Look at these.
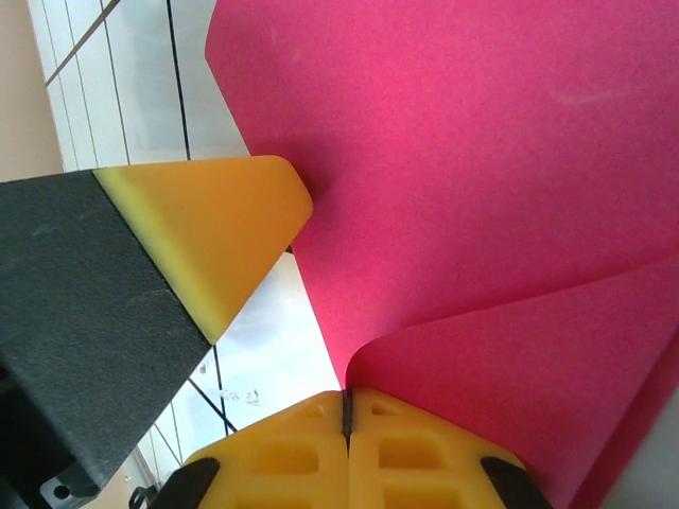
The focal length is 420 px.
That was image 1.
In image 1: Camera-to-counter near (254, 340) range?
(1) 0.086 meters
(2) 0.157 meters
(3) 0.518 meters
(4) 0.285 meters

2

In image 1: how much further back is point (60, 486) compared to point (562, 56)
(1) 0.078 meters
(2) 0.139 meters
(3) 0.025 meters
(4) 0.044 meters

3

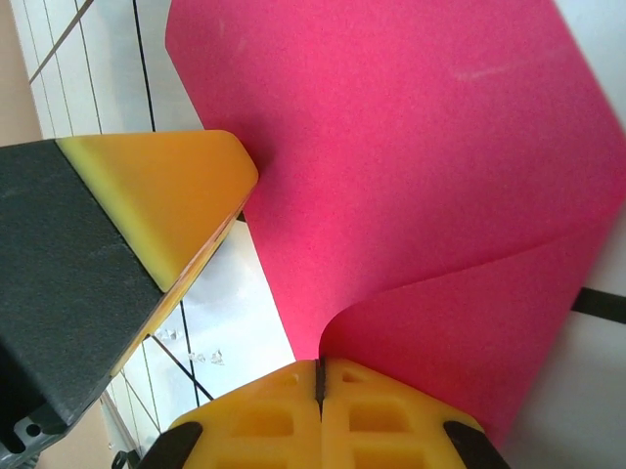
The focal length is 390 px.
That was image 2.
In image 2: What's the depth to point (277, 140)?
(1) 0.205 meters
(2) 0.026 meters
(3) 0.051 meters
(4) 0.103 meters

4

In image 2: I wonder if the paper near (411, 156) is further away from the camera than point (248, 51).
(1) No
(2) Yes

1

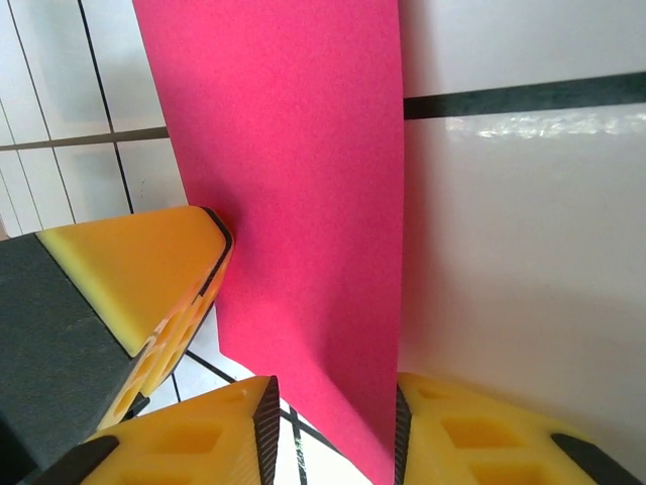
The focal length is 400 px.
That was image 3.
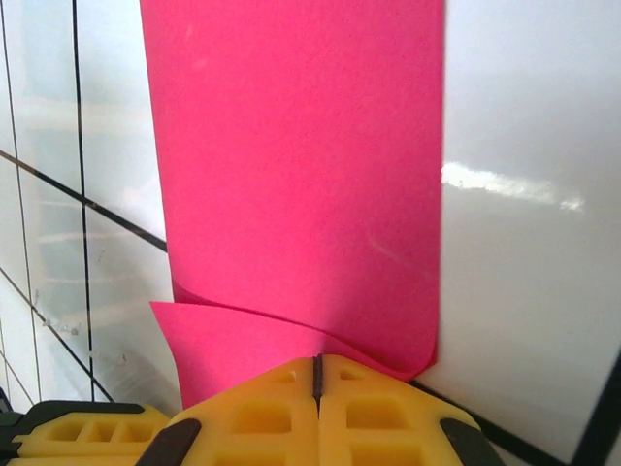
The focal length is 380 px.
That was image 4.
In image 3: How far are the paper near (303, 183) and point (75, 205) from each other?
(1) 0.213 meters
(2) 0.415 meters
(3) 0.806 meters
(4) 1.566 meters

1

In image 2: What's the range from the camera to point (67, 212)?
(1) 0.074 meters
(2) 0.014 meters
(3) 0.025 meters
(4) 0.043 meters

1

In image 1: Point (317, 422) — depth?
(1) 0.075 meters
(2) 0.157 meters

1

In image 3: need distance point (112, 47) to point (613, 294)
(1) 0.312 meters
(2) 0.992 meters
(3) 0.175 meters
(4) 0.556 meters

3

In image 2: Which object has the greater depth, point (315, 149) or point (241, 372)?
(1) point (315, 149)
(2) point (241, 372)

2

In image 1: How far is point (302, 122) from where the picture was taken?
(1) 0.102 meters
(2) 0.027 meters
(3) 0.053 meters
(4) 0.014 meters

1

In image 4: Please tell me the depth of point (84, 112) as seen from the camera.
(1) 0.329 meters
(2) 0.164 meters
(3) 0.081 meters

2

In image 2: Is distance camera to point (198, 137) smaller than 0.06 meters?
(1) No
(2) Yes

1

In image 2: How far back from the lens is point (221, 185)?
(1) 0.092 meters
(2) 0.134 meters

1

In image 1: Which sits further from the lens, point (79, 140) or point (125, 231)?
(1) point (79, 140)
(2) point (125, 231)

1

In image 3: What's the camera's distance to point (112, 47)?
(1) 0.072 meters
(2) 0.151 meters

2

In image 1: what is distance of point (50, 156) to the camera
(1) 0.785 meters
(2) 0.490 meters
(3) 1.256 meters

2

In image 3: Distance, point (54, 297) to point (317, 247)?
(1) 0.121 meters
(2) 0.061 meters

2

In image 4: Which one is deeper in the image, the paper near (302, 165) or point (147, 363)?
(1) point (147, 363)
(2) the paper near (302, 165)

1

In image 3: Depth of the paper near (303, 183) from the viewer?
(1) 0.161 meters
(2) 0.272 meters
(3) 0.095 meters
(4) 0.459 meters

3

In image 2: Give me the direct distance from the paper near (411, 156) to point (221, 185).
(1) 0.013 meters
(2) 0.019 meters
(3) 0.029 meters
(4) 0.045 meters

4

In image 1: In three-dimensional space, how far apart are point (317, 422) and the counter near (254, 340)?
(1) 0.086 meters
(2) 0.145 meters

1

